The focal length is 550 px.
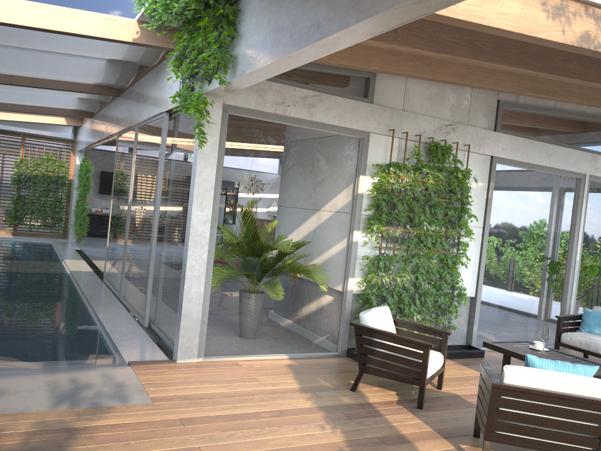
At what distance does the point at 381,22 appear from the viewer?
2972 mm

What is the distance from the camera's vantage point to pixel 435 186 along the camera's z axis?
22.2ft

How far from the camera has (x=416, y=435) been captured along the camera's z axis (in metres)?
4.33

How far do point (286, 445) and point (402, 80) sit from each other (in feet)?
14.7

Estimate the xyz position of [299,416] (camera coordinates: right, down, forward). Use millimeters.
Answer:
(-5, 1544, 4471)

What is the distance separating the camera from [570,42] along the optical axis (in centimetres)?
464

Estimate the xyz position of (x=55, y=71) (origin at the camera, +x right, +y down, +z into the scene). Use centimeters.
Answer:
(-391, -246, 888)

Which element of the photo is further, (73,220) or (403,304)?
(73,220)

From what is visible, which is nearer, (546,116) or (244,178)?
(244,178)

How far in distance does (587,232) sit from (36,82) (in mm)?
9493

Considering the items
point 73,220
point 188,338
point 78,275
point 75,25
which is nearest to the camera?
point 188,338

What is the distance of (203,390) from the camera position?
15.9 ft

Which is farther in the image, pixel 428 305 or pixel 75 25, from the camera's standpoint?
pixel 428 305

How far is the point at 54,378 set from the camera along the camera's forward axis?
189 inches

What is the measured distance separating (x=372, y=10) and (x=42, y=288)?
8.14 metres

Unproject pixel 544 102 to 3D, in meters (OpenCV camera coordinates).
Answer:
(3.46, -1.75, 7.81)

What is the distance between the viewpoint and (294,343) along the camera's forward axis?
626cm

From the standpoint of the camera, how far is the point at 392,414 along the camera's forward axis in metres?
4.75

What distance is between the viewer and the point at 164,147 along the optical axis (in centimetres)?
696

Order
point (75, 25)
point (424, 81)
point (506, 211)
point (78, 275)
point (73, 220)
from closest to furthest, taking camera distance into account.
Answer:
point (75, 25) < point (424, 81) < point (506, 211) < point (78, 275) < point (73, 220)

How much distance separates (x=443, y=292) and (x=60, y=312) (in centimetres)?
518

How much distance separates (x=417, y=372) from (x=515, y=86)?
387 cm

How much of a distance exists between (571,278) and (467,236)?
2.46m
